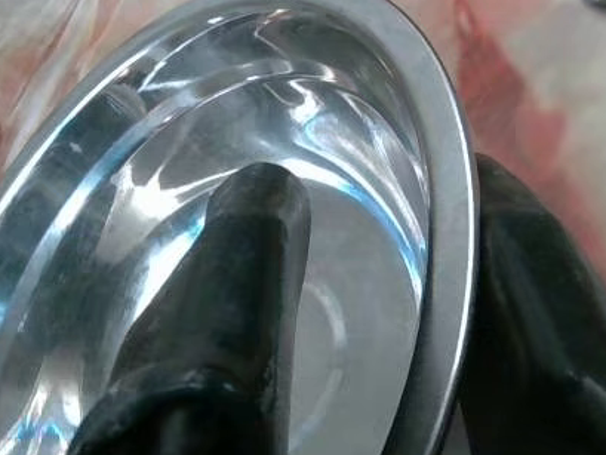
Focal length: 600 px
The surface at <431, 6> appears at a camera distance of 16.4 centimetres.
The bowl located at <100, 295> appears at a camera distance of 16.6 centimetres.
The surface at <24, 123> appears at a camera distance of 30.3 centimetres.
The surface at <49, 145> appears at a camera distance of 17.2 centimetres.
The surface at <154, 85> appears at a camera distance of 16.5 centimetres.
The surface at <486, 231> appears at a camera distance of 7.6 centimetres.
